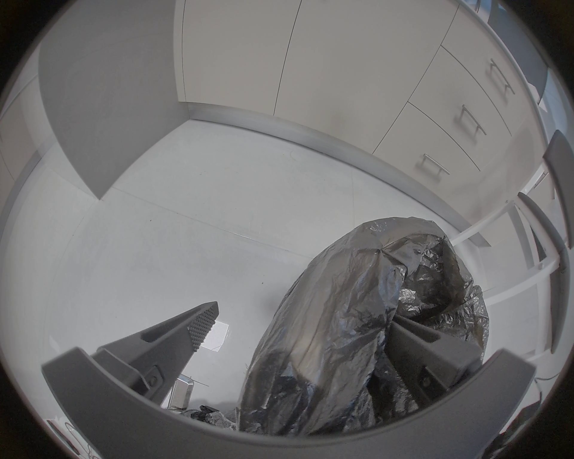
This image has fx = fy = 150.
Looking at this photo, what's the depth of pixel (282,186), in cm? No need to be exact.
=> 45 cm
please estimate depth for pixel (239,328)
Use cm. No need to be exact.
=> 25 cm
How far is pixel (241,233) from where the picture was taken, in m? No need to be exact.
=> 0.35 m
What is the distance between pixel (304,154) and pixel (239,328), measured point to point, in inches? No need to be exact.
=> 23 in
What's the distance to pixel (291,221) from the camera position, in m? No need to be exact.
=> 0.40 m
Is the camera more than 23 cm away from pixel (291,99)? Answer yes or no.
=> yes
